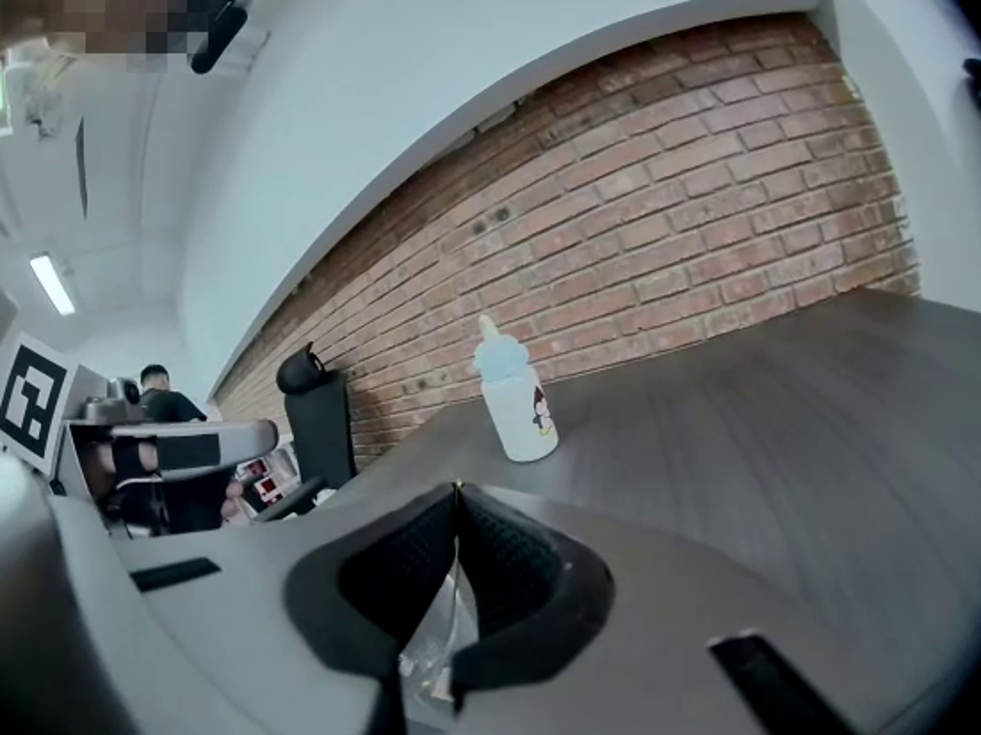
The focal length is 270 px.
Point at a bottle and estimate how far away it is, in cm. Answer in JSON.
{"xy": [511, 395], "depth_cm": 36.0}
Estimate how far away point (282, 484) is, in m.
1.205
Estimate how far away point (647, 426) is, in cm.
32.7
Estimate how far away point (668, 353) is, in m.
0.512
